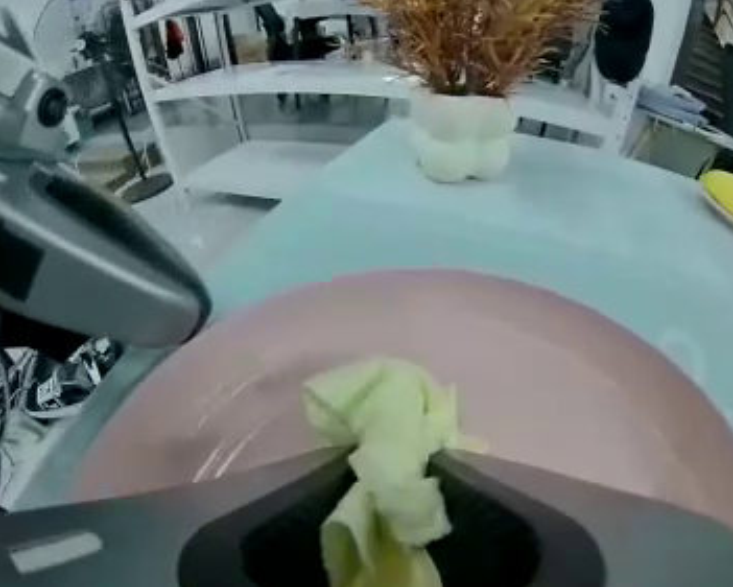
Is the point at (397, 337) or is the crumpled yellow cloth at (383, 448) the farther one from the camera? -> the point at (397, 337)
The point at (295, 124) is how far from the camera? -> 2036 mm
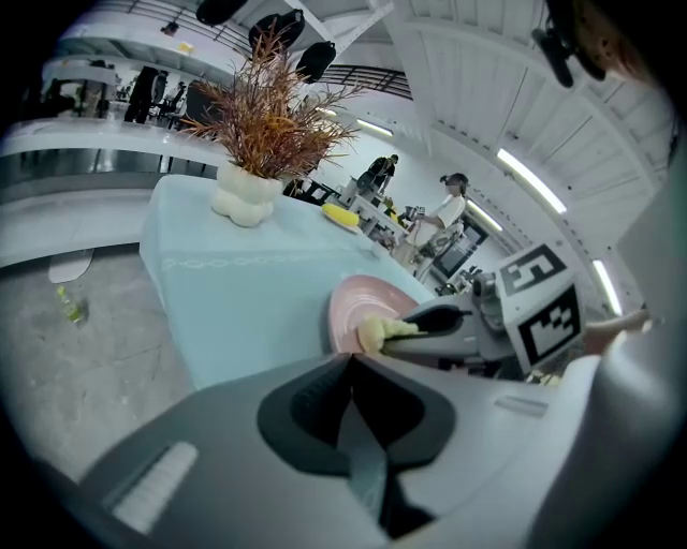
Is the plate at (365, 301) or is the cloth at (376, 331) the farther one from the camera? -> the plate
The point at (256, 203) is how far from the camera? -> 212 mm
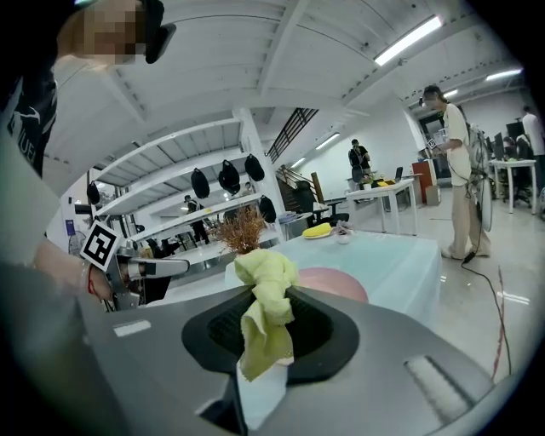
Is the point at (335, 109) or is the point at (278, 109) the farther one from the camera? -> the point at (278, 109)
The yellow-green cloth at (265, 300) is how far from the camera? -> 83 mm
